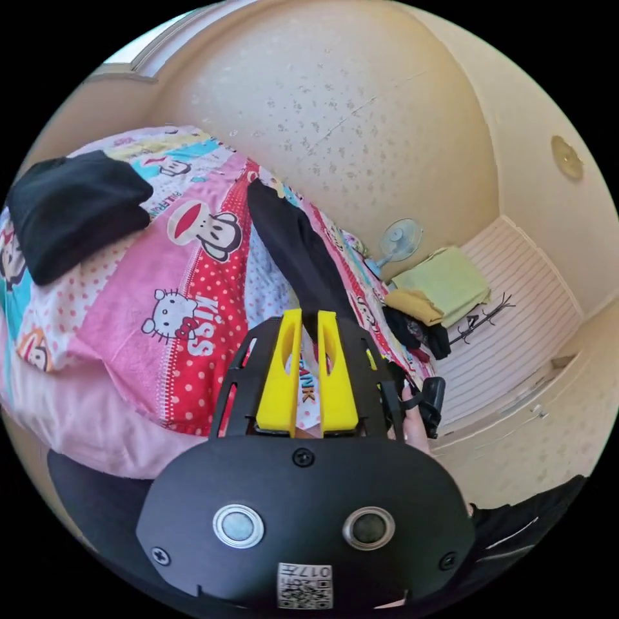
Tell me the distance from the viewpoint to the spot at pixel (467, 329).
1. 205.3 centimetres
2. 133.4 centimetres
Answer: 1. 205.3 centimetres
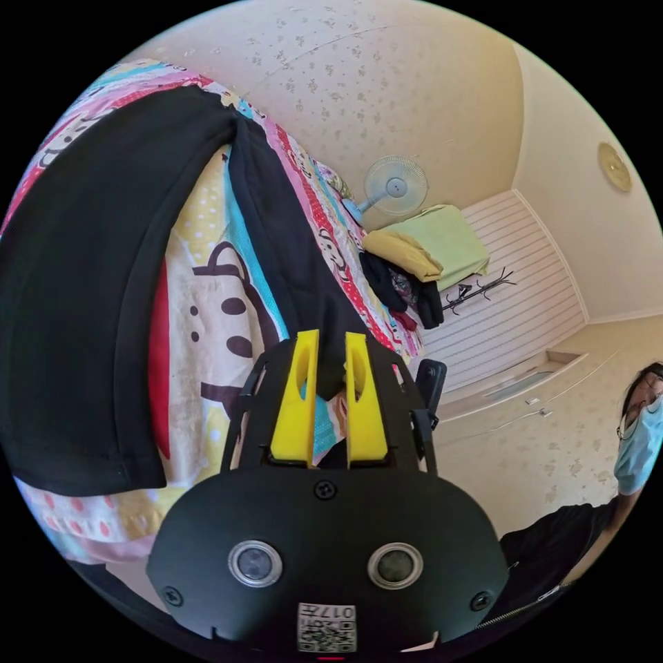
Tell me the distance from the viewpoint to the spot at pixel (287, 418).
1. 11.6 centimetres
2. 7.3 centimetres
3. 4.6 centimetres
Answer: 2. 7.3 centimetres
